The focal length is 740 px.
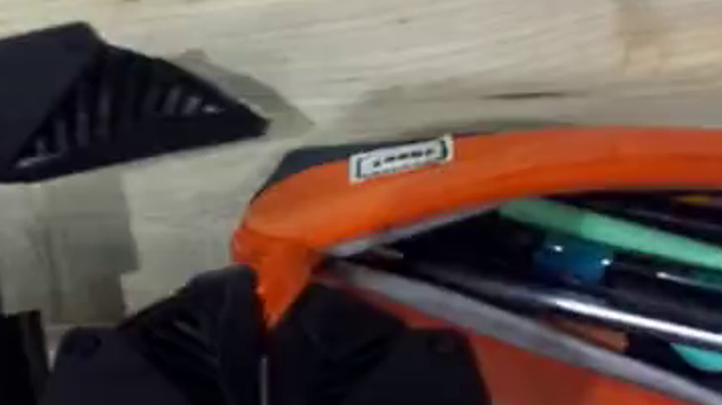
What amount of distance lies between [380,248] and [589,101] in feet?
0.373

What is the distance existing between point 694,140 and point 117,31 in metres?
0.233

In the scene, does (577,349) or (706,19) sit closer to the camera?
(577,349)

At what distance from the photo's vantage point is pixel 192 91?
0.236 metres

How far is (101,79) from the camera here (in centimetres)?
22.1

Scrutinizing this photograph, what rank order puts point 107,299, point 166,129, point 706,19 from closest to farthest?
point 166,129
point 706,19
point 107,299

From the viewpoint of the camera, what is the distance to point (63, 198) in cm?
32.6

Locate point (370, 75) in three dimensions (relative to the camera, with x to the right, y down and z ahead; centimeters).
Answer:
(0.3, -5.3, 31.4)

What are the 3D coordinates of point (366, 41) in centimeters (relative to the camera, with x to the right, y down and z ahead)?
(0.1, -6.7, 31.5)

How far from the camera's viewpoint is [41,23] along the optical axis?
32.8 cm

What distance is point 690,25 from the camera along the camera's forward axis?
11.96 inches

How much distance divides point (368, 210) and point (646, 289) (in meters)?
0.094

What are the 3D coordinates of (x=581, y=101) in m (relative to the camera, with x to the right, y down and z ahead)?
(0.085, -0.039, 0.307)

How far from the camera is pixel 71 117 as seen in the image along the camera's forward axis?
21.9cm

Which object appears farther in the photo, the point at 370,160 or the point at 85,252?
the point at 85,252

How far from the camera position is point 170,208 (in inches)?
12.66

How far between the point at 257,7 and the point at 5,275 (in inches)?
6.72

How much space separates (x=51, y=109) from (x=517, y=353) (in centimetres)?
16.6

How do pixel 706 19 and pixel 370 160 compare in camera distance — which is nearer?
pixel 370 160

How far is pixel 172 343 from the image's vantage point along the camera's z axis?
5.65 inches

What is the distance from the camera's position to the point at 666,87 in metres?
0.304

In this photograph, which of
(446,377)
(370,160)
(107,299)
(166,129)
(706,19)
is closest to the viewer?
(446,377)

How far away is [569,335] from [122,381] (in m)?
0.160
